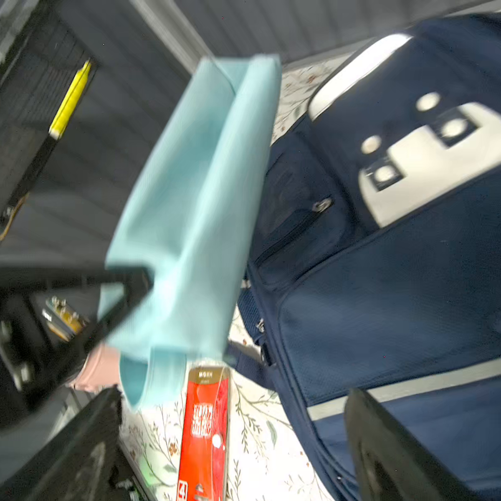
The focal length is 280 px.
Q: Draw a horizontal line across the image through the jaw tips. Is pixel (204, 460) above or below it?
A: below
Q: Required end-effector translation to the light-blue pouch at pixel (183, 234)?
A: 1.2in to the left, then 0.6in up, then 3.7in forward
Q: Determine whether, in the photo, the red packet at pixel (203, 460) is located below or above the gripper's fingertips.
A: below
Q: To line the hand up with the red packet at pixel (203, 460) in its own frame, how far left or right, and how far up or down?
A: 1.5in to the left, then 11.9in down
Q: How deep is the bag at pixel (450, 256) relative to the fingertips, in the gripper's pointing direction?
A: 4.7in
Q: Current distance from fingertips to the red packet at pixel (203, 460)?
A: 13.2in
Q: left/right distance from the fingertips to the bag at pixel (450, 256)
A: 6.4in to the right
